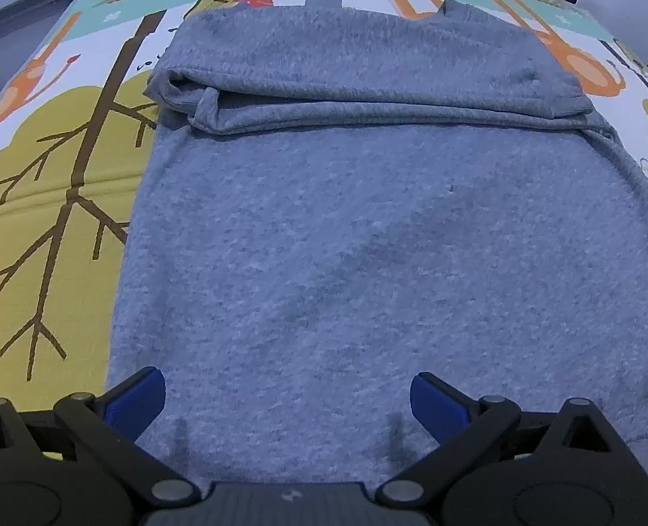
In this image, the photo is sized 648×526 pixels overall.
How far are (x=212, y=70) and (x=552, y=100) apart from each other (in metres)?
0.337

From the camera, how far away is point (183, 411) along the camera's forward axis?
197mm

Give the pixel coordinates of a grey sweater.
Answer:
[368,233]

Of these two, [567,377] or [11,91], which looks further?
[11,91]

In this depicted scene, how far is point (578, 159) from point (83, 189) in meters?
0.467

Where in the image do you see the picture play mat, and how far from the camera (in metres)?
(24, 222), 0.276 metres

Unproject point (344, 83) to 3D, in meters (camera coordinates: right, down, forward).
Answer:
(0.021, -0.163, 0.332)

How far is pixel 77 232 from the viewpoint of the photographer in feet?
0.884

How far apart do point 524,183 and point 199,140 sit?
10.93 inches

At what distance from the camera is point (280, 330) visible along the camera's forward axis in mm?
222

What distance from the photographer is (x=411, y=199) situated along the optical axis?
0.265 m

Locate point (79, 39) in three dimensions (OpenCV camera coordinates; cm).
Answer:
(-37.7, -36.3, 46.2)

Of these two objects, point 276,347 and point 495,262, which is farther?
point 495,262

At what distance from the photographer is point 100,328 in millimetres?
231

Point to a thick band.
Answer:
[368,96]

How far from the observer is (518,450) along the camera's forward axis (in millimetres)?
84

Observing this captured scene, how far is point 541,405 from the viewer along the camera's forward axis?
0.200 m

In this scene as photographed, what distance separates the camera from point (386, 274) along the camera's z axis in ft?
0.810

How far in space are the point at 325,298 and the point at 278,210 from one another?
0.077 meters

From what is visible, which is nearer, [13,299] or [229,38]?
[13,299]
